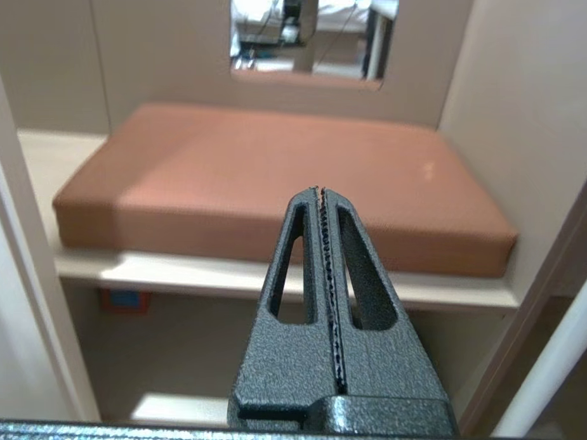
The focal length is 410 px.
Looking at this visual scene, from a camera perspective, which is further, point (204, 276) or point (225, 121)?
point (225, 121)

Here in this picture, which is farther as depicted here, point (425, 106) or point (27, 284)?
point (425, 106)

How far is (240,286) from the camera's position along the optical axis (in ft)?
1.922

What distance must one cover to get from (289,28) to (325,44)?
85 mm

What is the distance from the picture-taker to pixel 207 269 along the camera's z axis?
60.4cm

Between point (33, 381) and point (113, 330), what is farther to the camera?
point (113, 330)

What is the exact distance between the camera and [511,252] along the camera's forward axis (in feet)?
2.075

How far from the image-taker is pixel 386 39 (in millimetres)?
883

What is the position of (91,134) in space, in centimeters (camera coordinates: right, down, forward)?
(-49.7, -20.9, 98.2)

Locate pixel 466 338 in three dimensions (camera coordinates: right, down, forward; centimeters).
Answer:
(32.2, 22.2, 77.1)

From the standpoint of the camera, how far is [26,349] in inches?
19.51

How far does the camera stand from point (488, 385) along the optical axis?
28.15 inches

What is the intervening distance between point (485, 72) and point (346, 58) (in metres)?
0.288

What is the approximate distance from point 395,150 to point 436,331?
1.333 feet

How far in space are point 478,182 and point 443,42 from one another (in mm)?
347

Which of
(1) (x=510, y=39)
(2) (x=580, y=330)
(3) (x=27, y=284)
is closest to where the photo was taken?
(3) (x=27, y=284)

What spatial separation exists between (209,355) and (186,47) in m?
0.672

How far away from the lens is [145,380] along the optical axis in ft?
2.712

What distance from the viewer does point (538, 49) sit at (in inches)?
23.89

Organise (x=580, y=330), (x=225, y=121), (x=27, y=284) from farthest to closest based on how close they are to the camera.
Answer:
(x=225, y=121), (x=580, y=330), (x=27, y=284)

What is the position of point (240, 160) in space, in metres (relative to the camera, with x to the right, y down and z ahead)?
(-0.094, -0.104, 0.712)

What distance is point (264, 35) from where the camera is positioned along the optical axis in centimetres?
87.6

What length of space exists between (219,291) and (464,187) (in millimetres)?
443
